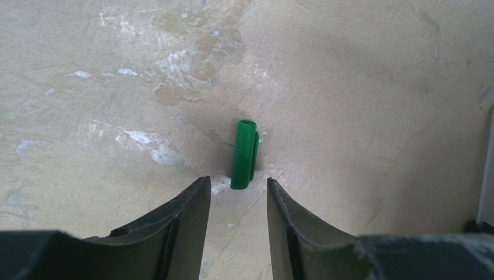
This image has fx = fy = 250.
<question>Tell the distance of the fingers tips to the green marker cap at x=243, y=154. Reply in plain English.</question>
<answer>Close to 0.7 in.</answer>
